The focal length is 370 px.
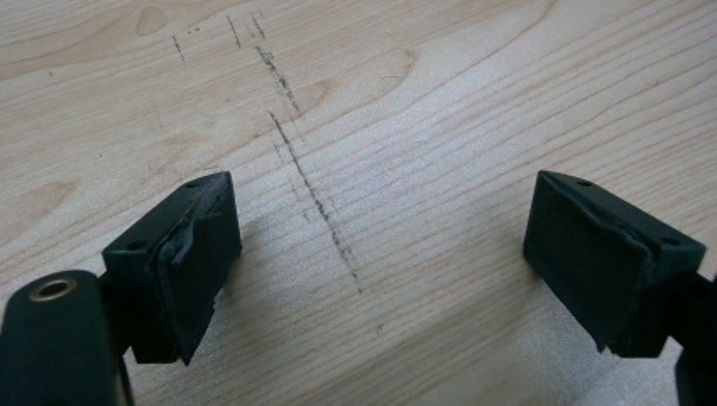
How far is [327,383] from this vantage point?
89mm

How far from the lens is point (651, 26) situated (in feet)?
0.465

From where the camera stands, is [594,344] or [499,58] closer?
[594,344]

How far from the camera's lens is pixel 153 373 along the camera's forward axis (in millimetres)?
89

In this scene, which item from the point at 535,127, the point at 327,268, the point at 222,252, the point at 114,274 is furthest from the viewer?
the point at 535,127

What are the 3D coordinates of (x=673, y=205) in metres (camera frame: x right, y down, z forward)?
(0.095, 0.001, 0.110)

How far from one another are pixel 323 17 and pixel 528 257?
113 mm

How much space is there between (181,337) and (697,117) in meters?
0.167

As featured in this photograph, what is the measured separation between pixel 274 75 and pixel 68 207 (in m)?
0.076

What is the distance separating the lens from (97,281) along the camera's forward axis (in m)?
0.060

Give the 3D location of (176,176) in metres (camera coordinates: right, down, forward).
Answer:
(-0.056, -0.008, 0.112)

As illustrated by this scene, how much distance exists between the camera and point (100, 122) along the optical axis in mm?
120

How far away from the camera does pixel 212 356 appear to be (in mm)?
92

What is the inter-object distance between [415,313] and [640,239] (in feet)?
0.173

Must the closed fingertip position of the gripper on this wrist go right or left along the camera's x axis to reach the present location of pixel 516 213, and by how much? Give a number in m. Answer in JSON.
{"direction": "right", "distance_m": 0.037}

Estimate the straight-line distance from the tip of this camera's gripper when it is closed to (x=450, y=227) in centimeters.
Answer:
1.8

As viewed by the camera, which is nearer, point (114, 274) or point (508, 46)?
point (114, 274)

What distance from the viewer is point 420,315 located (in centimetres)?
9.6

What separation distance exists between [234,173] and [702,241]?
139 millimetres

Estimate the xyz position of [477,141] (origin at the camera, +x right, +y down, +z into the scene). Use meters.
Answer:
(0.038, -0.020, 0.119)

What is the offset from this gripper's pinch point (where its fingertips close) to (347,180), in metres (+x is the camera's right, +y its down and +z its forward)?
(-0.013, -0.009, 0.000)

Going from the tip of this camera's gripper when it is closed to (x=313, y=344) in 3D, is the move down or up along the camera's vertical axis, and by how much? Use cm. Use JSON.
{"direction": "down", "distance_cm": 3.4}

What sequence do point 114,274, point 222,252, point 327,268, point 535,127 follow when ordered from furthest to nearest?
1. point 535,127
2. point 327,268
3. point 222,252
4. point 114,274

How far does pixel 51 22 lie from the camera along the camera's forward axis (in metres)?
0.138

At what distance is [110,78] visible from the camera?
0.127 meters

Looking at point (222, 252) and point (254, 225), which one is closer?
point (222, 252)

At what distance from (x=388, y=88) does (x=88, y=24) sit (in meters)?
0.116
